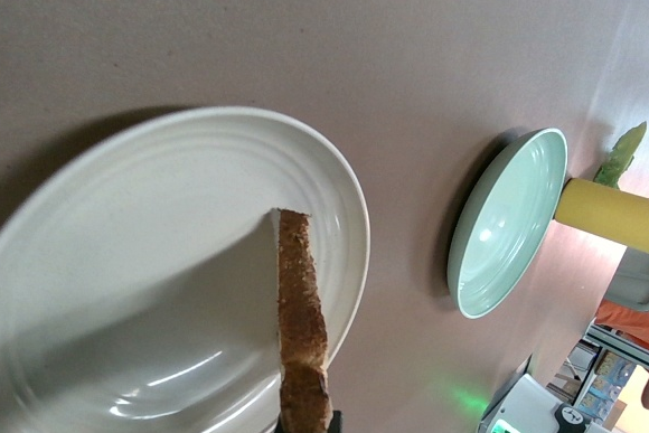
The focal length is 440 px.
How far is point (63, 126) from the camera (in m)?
0.151
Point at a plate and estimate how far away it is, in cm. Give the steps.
Location: (509, 208)
Endpoints: (464, 314), (543, 130)
Size in pixels = sqrt((543 - 464)^2 + (314 - 130)^2) = 200 px
Real size ≈ 19.0 cm
Distance from the camera = focal length * real size / size in pixels = 440 * 19.0 / 200 = 41.8 cm
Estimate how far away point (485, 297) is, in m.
0.489
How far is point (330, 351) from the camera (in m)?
0.289
